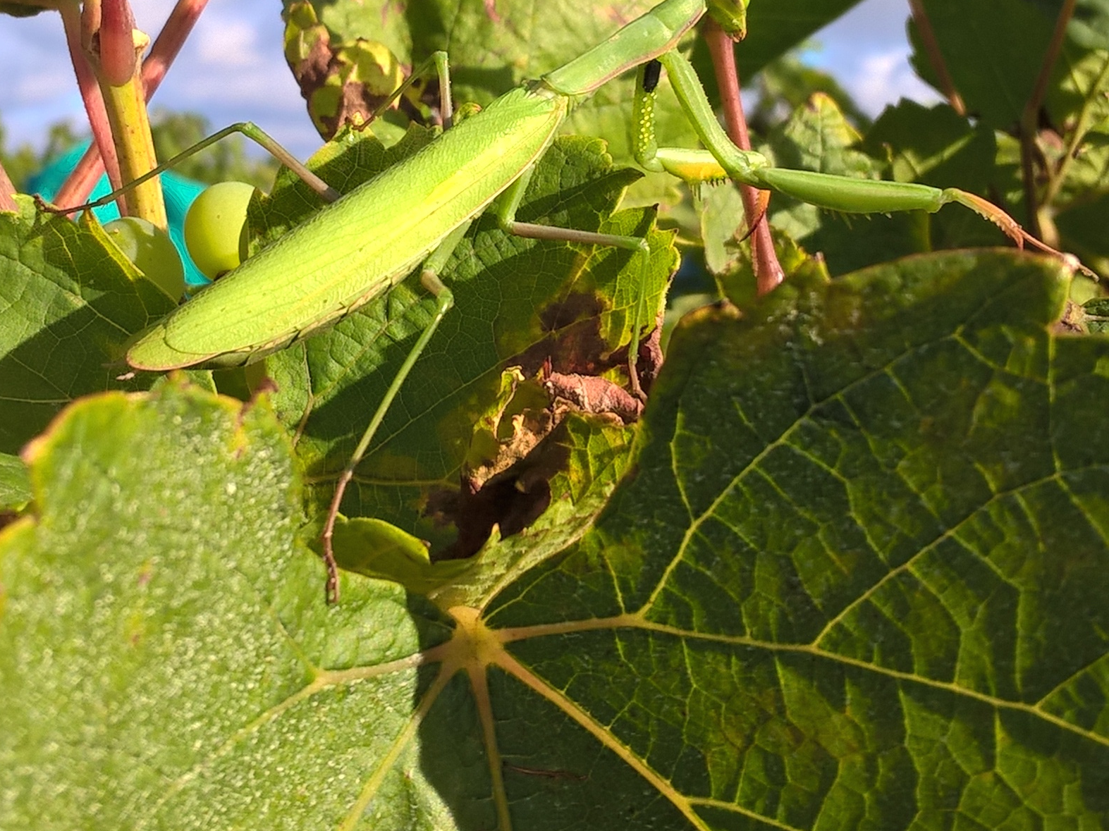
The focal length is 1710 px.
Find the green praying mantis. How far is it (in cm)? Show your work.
Location: (472, 191)
Edges: (127, 349), (976, 197)
Size in pixels = sqrt((976 - 127)^2 + (349 - 197)^2) = 862 px
Physical size: about 8.5 cm
Depth = focal length * physical size / size in pixels = 1710 * 8.5 / 862 = 16.9 cm
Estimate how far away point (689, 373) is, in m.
0.13
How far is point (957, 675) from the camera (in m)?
0.12
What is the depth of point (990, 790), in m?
0.12
